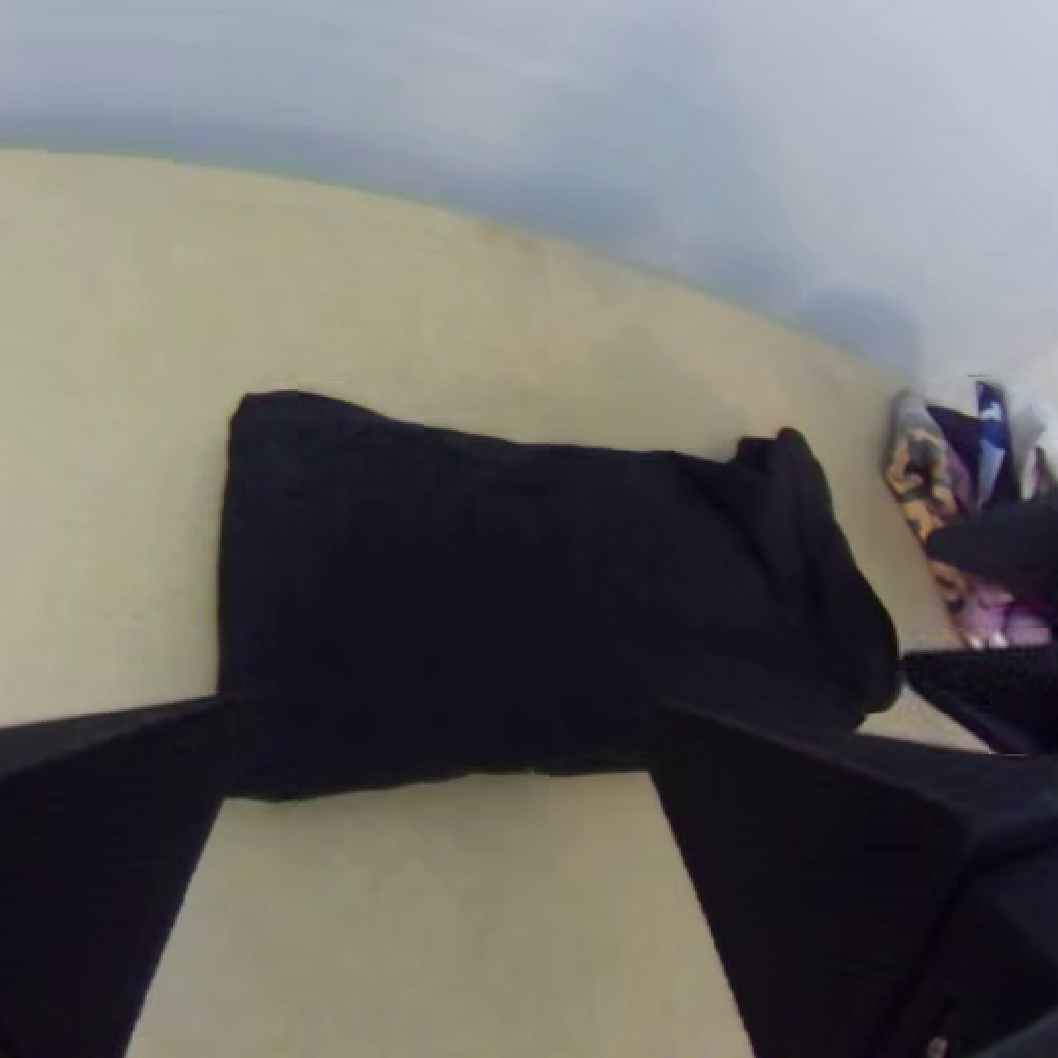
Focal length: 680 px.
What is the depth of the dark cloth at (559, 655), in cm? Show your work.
True size ≈ 13.5 cm
Edges: (559, 446), (559, 772)
Apparent size = 772 - 446 = 326 px
Depth = focal length × true size / apparent size = 680 × 13.5 / 326 = 28.2 cm
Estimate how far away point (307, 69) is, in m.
0.299
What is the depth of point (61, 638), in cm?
21.4
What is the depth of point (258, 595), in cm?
22.5
